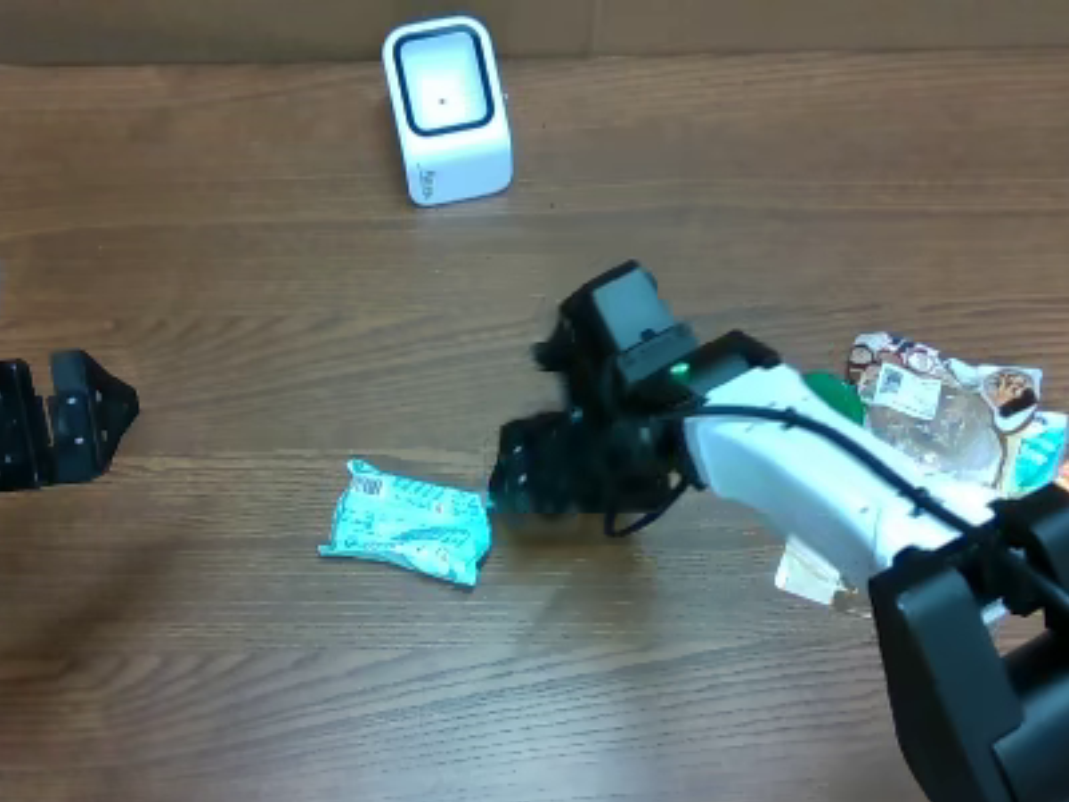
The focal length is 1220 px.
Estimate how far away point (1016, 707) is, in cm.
47.7
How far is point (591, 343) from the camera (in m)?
0.745
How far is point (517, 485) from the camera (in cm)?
82.0
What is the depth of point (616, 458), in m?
0.780
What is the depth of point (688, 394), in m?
0.644
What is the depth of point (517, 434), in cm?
83.1
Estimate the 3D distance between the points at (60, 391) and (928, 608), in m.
0.437
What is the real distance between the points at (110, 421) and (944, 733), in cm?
46.0
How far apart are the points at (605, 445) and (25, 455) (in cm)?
34.7
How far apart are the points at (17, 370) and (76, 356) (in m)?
0.033
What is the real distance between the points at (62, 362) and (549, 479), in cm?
32.0
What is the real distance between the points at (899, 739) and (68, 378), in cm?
44.2
